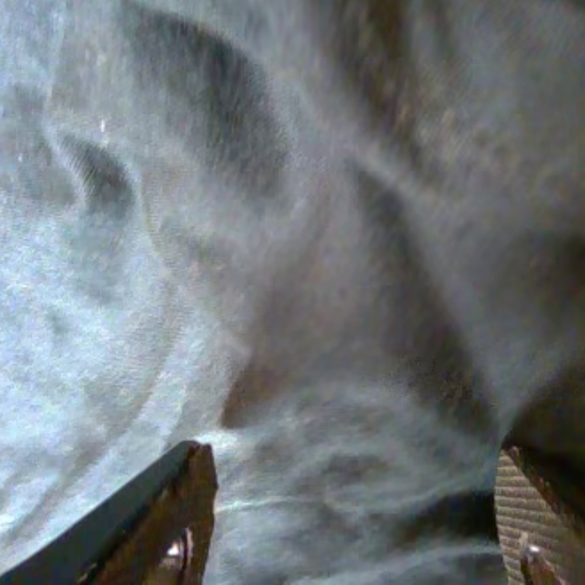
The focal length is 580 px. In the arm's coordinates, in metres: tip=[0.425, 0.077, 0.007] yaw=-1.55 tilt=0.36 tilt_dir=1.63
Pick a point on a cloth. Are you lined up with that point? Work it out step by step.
Cloth: pixel (352, 211)
Where the gripper would land: (376, 427)
Gap right in the picture ≈ -0.006 m
Gap up in the picture ≈ 0.040 m
Picture right, in the arm's axes = (cos(yaw), sin(yaw)) = (cos(-1.55), sin(-1.55)) = (0.021, -1.000)
Picture up, in the arm's axes = (-sin(yaw), cos(yaw)) = (1.000, 0.021)
Move = gap right * picture right + gap up * picture up = -0.006 * (0.021, -1.000) + 0.040 * (1.000, 0.021) = (0.040, 0.007) m
Goal = tip + move = (0.425, 0.077) + (0.040, 0.007) = (0.465, 0.084) m
Distance to move = sqrt(0.040^2 + 0.007^2) = 0.041 m
Lined up (within 0.02 m)? 0.041 >= 0.02, so no
